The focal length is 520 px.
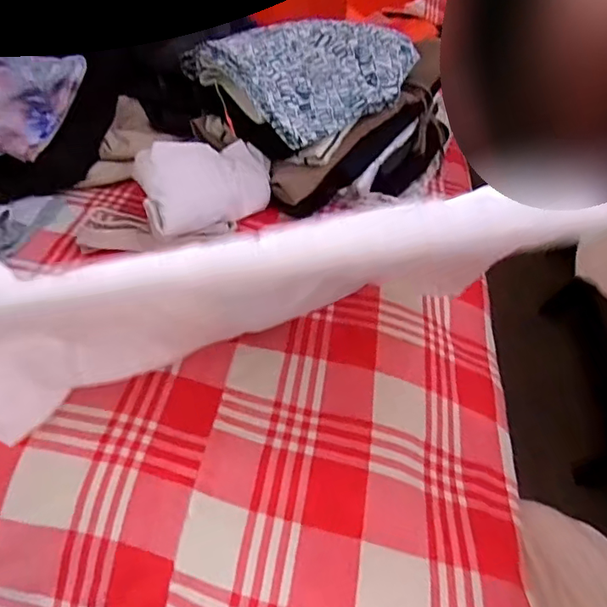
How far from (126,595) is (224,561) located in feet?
0.258

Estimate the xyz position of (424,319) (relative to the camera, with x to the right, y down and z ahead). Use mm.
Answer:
(132, 18, 571)

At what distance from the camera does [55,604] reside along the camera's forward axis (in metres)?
0.397

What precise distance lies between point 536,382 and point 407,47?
2.198 ft

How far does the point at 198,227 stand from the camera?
1.916 ft

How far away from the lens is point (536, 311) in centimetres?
100.9

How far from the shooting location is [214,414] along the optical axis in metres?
0.449

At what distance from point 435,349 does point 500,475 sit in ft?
0.446

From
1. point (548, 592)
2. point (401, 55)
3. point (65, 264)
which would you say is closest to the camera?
point (548, 592)

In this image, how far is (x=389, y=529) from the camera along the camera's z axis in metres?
0.407

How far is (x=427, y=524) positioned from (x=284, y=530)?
0.117m

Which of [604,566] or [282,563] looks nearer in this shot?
[282,563]

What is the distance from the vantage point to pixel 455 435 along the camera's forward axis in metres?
0.491

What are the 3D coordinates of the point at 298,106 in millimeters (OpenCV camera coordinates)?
(-6, -240, 632)

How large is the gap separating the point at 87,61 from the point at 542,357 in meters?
0.915

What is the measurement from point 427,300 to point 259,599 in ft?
1.163

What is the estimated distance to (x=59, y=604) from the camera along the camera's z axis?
39.6 centimetres

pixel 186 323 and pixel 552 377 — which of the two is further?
pixel 552 377

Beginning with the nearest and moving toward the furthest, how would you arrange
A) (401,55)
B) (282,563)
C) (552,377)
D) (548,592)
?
(282,563) < (548,592) < (401,55) < (552,377)

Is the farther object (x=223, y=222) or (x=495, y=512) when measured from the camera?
(x=223, y=222)

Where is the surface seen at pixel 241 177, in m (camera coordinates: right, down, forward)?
(-0.075, -0.152, 0.629)

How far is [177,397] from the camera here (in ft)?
1.505

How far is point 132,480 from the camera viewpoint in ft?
1.354
